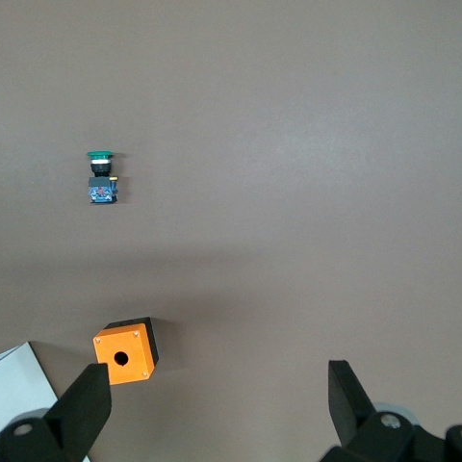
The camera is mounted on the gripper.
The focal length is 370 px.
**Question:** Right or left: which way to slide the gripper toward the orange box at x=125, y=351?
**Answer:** left

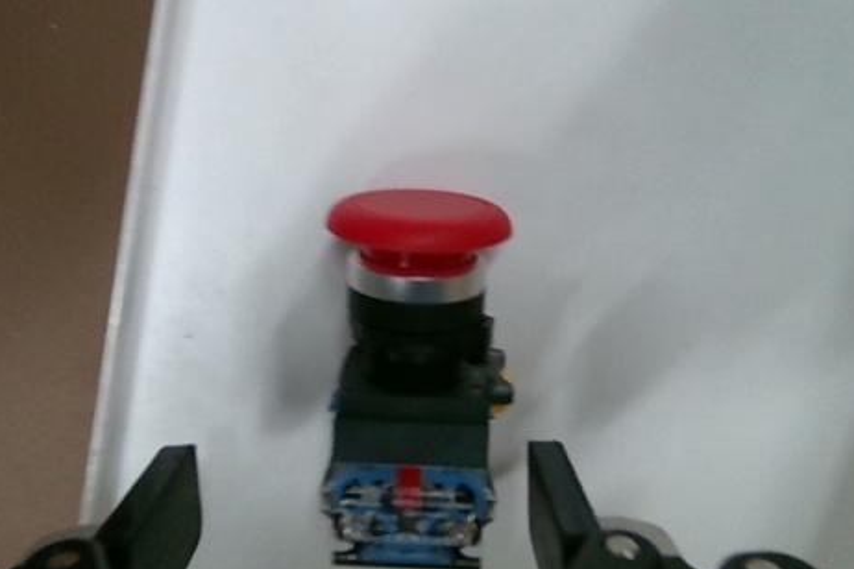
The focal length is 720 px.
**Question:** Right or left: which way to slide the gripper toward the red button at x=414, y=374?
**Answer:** right

